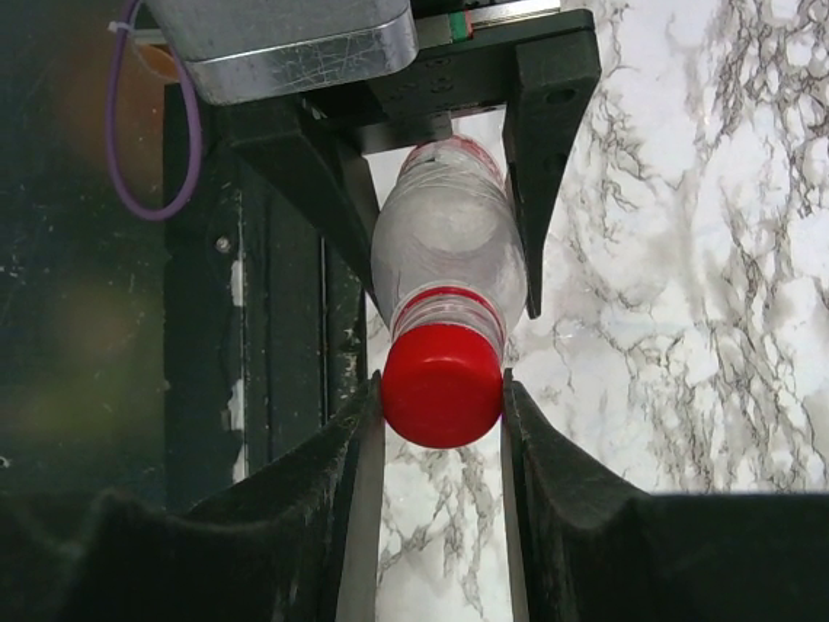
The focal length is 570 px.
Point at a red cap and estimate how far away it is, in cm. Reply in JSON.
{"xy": [441, 382], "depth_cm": 13.3}
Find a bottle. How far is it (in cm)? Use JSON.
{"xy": [447, 255], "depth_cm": 17.5}
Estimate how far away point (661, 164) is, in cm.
45.8
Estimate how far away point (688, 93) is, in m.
0.462
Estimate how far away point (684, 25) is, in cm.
46.6
